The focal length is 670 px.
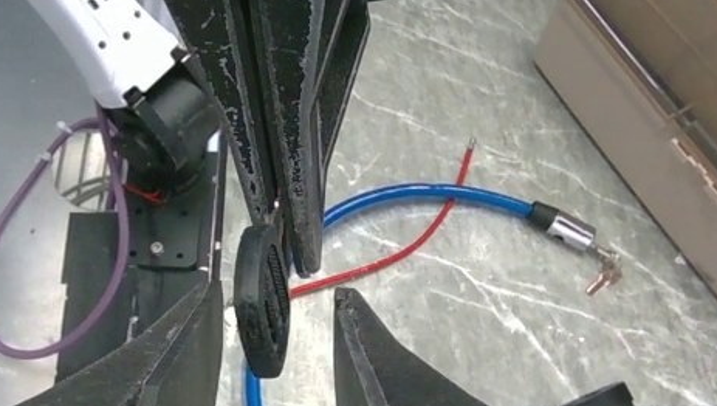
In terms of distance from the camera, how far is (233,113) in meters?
0.150

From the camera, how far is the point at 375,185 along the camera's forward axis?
0.641 metres

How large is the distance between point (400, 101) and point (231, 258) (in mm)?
235

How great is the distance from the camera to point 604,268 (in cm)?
64.5

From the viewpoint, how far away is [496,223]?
0.645 meters

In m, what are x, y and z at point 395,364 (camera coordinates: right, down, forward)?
(0.005, 0.023, 0.098)

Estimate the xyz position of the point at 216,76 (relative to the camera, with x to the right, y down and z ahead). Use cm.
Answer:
(-3.2, -2.8, 14.7)

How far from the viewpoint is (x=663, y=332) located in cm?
62.9

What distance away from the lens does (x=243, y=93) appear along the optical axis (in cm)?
14.8

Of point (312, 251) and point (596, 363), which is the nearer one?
point (312, 251)

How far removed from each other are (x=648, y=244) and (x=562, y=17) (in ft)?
0.751

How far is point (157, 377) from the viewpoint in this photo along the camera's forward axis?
0.088m

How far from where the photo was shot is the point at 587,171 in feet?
2.253

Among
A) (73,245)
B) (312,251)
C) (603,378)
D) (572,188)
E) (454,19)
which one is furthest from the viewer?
(454,19)

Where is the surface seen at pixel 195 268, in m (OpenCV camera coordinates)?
(-0.142, 0.057, 0.575)

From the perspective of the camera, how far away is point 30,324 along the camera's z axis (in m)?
0.530

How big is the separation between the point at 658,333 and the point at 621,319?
0.035 meters

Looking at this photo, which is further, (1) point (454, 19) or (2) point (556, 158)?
(1) point (454, 19)

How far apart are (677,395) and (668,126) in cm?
23.4

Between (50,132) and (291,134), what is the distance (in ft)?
1.730

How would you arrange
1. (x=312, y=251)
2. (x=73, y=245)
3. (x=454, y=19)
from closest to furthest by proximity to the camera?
(x=312, y=251) < (x=73, y=245) < (x=454, y=19)

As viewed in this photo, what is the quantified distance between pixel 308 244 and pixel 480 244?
1.592ft

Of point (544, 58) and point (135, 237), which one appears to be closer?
point (135, 237)
